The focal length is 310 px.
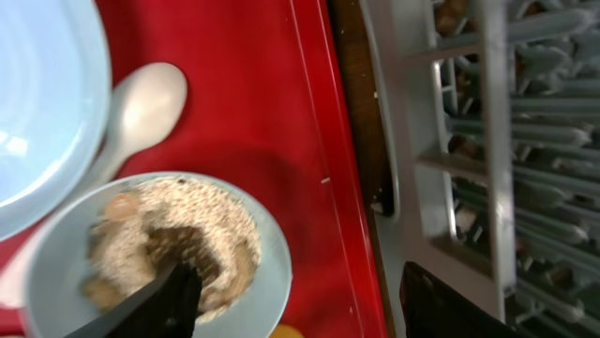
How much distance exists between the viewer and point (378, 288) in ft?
0.749

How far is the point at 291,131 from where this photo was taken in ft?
0.635

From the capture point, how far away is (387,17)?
14.6 cm

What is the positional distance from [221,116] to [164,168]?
4.5cm

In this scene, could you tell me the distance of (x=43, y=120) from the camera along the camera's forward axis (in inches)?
6.02

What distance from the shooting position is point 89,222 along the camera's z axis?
16.2cm

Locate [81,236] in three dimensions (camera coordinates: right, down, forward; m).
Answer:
(-0.118, 0.035, 0.162)

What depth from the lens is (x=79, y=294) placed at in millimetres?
164

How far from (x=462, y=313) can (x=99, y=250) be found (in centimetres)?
17.8

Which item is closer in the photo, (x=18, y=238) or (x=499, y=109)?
(x=499, y=109)

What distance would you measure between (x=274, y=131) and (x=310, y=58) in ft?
0.162

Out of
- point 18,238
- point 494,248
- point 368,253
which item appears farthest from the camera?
point 368,253

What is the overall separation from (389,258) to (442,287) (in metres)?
0.156

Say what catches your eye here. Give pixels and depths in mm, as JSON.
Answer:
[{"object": "red tray", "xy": [245, 94], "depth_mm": 181}, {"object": "food scraps", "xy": [179, 221], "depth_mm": 173}, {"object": "pale blue bowl", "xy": [278, 273], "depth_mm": 184}]

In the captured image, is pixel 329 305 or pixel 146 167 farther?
pixel 329 305

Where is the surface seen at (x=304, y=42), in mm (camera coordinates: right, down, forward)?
(2, -76, 181)

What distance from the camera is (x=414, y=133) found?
0.520 feet

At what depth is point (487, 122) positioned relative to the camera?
0.116 meters
